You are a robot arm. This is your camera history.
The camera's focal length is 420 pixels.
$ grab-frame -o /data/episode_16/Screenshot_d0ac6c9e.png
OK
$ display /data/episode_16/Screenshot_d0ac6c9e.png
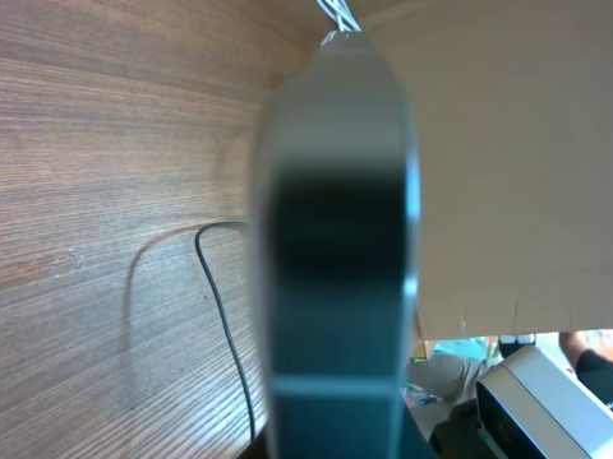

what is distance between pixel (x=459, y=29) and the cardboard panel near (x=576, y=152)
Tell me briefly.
Looks like 34.1 cm.
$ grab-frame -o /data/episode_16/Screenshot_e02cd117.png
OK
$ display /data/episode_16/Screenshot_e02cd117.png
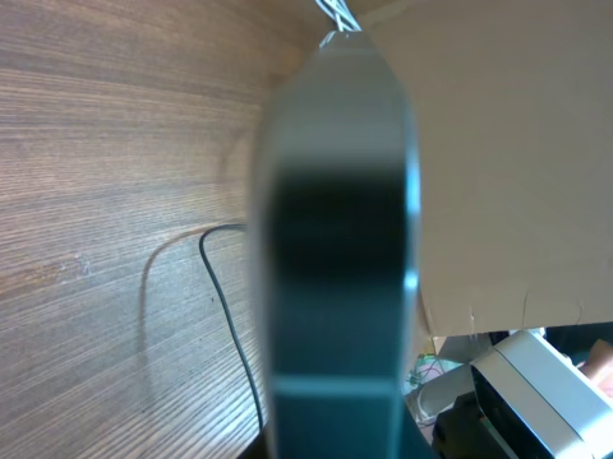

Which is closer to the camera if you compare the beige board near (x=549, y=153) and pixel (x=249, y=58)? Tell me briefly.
It's pixel (x=249, y=58).
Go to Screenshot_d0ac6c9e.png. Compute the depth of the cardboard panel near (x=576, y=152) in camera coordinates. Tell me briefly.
Around 76.0 cm.
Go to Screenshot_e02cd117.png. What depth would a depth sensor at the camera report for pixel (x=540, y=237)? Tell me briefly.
82.1 cm.
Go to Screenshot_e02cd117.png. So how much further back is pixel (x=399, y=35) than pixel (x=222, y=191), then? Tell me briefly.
About 39.8 cm.
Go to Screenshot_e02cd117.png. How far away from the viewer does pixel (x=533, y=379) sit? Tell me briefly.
Roughly 12.2 cm.
